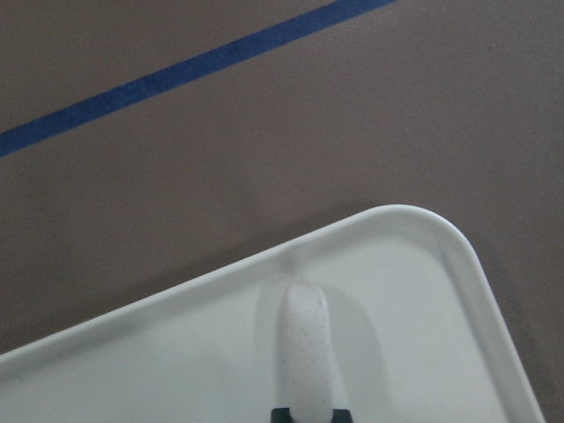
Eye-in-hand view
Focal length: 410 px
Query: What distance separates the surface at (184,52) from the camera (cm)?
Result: 18.1
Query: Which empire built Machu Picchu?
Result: The Inca Empire
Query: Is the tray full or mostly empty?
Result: Mostly empty
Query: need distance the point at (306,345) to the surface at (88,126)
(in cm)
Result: 12.9
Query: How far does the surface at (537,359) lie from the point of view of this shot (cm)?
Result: 16.9
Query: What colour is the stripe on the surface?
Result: The stripe is blue.
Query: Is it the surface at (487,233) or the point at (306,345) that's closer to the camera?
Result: point at (306,345)
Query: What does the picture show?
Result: A pale, round-cornered tray on a brown surface with a blue stripe, and a long white rounded object over the tray.
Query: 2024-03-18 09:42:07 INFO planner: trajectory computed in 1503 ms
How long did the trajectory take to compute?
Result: It took 1503 ms.
